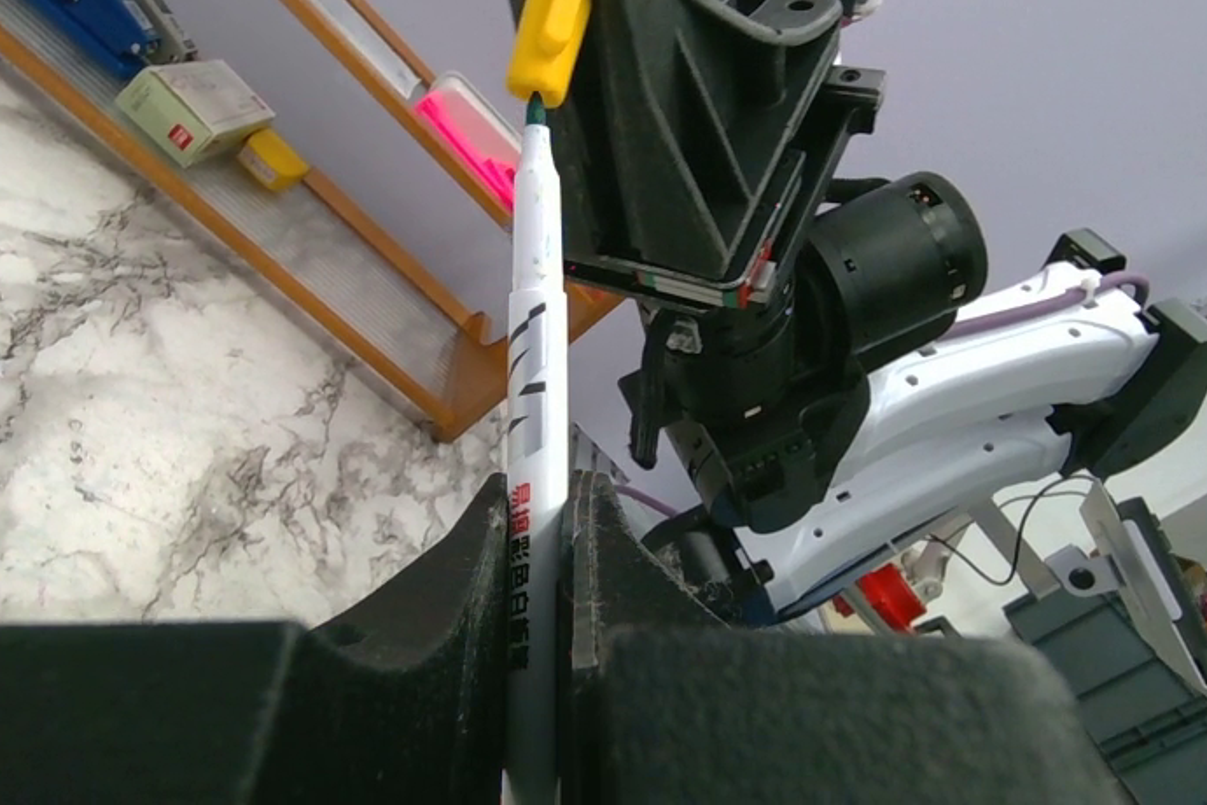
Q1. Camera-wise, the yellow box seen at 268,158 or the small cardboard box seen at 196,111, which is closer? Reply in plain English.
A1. I'd say the small cardboard box.

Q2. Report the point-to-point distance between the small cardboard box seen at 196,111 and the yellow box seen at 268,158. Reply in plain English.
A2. They're about 0.082 m apart.

